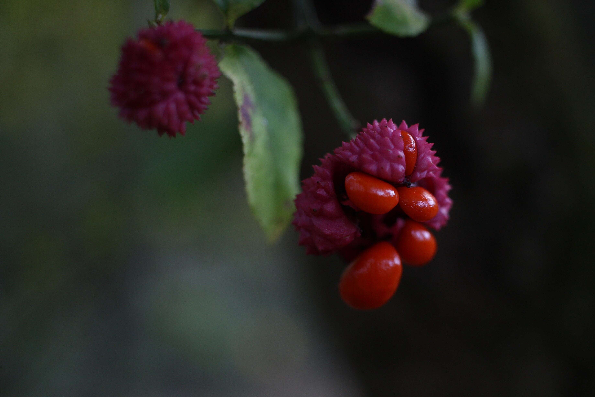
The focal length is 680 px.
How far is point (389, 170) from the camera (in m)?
0.07
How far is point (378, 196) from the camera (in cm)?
6.7
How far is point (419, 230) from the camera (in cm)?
7.6
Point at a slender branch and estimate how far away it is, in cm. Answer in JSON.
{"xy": [319, 54], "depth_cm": 8.6}
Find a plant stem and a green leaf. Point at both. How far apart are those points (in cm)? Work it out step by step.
Plant stem: at (308, 32), depth: about 8.4 cm
Green leaf: at (266, 136), depth: about 8.2 cm
Gap across the image: about 1.4 cm
Depth gap = 8.4 - 8.2 = 0.2 cm
Total distance = sqrt(gap across the image^2 + depth gap^2) = sqrt(1.4^2 + 0.2^2) = 1.4 cm
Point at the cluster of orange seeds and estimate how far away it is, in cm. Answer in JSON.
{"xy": [386, 254], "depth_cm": 7.2}
